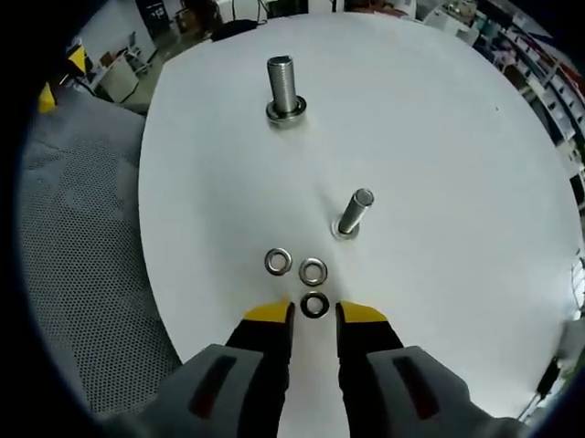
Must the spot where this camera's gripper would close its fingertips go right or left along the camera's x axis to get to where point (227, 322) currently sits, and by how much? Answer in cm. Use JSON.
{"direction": "left", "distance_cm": 7.0}

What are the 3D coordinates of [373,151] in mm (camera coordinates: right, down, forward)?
(60, -61, 157)

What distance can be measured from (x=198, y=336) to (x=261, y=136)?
0.184 m

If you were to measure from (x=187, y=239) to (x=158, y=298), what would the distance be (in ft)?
0.216

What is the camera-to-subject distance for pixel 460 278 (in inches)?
4.92

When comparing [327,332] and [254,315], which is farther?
[327,332]

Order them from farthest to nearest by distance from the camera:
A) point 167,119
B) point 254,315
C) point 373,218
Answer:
1. point 167,119
2. point 373,218
3. point 254,315

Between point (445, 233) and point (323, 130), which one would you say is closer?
point (445, 233)

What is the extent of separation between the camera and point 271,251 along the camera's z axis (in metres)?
0.136

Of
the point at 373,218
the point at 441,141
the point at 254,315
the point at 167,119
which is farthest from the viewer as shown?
the point at 167,119

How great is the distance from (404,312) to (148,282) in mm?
225

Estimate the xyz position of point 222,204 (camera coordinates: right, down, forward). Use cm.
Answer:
(-6.8, -1.2, 14.7)

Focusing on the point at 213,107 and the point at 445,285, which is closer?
the point at 445,285

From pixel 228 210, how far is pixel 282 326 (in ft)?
0.334

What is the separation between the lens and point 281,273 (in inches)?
5.19

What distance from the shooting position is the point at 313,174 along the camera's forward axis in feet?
0.499

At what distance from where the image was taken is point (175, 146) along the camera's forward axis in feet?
0.552

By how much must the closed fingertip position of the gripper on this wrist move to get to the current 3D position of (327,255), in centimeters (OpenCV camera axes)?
(0.4, -3.0, 0.7)

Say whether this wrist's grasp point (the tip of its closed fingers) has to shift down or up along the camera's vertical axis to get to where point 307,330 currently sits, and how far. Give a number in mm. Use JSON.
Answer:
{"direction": "down", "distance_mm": 23}

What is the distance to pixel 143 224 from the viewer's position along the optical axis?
0.475 ft

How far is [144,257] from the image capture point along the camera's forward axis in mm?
136

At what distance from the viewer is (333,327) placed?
121 millimetres

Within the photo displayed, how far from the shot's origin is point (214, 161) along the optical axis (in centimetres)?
15.9

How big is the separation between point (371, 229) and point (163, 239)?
17.9 cm

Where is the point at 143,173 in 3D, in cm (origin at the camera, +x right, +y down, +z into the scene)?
(-19.0, -5.4, 16.2)

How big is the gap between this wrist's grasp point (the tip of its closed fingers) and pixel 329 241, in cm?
4.2

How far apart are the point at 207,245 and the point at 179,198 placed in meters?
0.057
